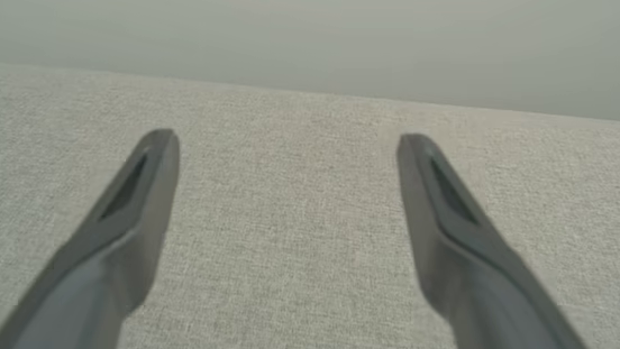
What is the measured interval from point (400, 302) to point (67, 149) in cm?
24.1

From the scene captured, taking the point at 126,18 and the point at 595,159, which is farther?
the point at 126,18

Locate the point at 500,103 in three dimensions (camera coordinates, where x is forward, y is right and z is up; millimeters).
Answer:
(705, 239, 90)

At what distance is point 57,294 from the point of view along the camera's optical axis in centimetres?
7.2

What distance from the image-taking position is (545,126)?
0.458m

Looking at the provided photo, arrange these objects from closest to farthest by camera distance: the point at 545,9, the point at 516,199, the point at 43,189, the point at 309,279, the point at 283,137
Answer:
the point at 309,279 → the point at 43,189 → the point at 516,199 → the point at 283,137 → the point at 545,9

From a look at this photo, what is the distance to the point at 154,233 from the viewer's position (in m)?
0.091

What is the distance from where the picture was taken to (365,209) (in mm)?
350

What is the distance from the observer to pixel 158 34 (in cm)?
70.2

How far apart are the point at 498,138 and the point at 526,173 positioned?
0.047 meters

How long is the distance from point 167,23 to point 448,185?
66.1 cm

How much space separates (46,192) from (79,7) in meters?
0.446

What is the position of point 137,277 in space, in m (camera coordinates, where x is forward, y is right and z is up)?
(0.086, -0.027, -0.016)

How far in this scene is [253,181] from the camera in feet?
1.187

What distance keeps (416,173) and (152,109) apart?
1.202 feet

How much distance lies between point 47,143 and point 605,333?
1.170 feet

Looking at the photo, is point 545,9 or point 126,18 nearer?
point 545,9

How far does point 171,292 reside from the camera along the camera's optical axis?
287 mm

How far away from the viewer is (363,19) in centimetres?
65.6

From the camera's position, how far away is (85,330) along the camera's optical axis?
7.1 cm

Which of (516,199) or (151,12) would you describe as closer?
(516,199)

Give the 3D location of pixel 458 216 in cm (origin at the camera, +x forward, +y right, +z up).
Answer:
(8.9, 2.3, -0.6)

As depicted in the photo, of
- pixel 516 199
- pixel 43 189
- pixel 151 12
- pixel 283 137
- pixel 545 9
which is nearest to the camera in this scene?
pixel 43 189
